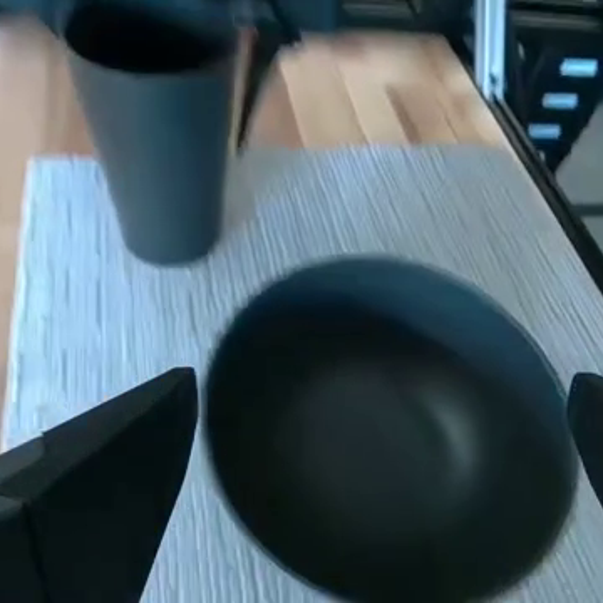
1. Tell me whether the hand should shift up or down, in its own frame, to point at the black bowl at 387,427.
It's down.
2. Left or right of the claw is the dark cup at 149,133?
Looks like left.
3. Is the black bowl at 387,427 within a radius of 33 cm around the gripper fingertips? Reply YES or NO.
YES
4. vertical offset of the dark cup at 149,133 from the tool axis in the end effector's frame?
Go 4.6 cm up.
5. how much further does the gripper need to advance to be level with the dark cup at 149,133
Roughly 15.6 cm ahead of the tips.
